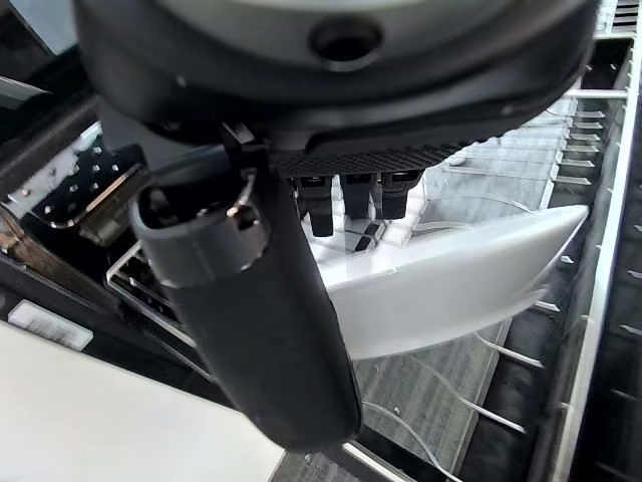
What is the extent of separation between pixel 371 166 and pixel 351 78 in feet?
0.12

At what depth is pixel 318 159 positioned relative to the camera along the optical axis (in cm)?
6.6

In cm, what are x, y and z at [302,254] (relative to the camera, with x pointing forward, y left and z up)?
(6.2, 0.4, 0.0)

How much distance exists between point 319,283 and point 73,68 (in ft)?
0.74

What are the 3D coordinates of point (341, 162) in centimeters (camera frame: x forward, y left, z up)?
(7.3, -0.5, 2.2)

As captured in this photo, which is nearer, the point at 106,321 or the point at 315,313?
the point at 315,313

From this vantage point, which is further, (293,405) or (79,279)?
(79,279)

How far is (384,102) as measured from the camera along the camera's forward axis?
0.05 m

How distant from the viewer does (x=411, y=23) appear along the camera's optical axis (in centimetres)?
4.0

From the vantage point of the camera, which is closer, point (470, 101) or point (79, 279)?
point (470, 101)

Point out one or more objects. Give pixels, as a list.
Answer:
- white plate (452, 285)

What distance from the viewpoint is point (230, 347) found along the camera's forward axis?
62 mm

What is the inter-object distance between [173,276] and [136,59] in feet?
0.11

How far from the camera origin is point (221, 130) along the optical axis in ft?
0.17

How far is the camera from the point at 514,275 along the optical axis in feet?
0.47

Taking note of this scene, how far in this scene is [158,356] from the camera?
284mm

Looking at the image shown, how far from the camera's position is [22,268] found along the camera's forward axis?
0.20 m
